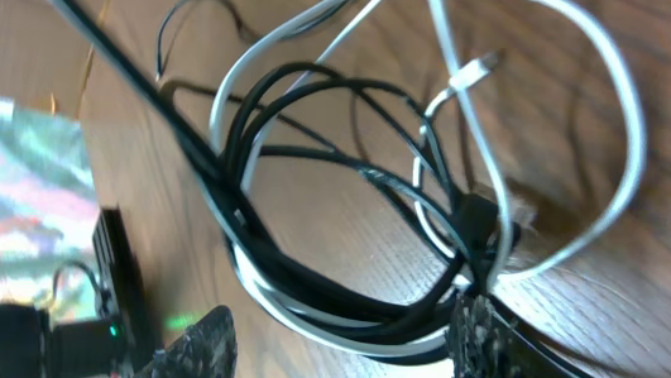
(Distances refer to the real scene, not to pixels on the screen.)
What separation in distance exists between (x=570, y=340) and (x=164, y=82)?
0.485 meters

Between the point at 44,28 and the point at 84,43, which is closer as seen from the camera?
the point at 44,28

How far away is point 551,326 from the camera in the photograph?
6.58 inches

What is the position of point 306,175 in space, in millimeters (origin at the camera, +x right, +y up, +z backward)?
(-20, 10, -287)

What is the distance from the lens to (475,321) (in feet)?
0.274

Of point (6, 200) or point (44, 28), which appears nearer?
point (44, 28)

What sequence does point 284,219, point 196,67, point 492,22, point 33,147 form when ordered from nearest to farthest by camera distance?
point 492,22 < point 284,219 < point 196,67 < point 33,147

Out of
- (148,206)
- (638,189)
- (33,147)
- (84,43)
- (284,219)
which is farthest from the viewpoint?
(33,147)

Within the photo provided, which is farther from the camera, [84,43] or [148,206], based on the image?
[84,43]

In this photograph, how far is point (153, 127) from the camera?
50.9 cm

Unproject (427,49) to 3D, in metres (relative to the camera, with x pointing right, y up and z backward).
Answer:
(0.050, 0.075, -0.223)

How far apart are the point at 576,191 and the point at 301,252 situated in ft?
0.576

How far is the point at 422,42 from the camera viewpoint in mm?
227

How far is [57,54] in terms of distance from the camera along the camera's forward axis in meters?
0.746

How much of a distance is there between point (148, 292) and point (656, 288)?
476 mm

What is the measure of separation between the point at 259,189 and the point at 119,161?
371 mm

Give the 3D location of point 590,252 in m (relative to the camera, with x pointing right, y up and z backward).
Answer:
(0.100, -0.025, -0.160)

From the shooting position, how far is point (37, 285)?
41.30 inches

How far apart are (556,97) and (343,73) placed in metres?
0.135

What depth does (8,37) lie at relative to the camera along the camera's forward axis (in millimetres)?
693

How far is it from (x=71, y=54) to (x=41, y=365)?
59.7 centimetres

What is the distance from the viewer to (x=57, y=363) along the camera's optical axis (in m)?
0.402

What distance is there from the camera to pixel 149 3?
56.1 centimetres
